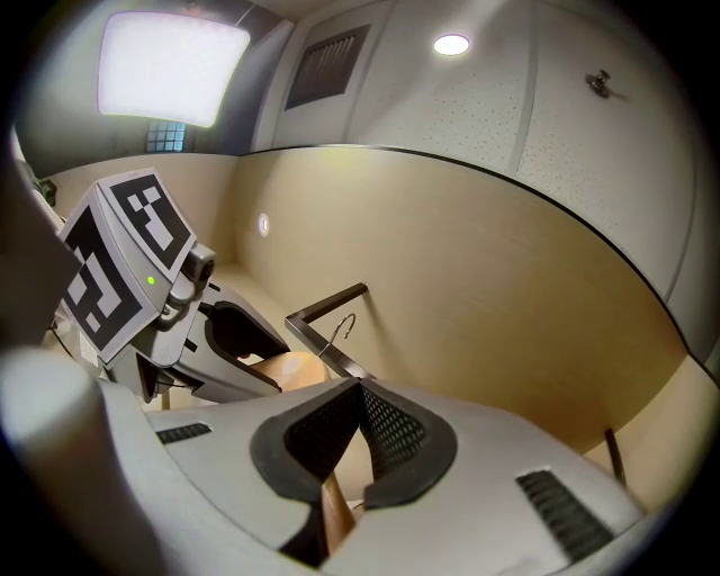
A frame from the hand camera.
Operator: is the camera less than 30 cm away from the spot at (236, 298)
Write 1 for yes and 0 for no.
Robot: 1
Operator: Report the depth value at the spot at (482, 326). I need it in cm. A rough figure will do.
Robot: about 29 cm
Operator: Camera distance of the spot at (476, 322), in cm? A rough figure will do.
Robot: about 30 cm
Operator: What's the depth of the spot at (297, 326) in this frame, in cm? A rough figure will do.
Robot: about 25 cm
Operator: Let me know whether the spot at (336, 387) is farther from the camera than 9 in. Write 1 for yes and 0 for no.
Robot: 0
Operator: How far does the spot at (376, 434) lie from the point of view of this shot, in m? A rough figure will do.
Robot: about 0.08 m
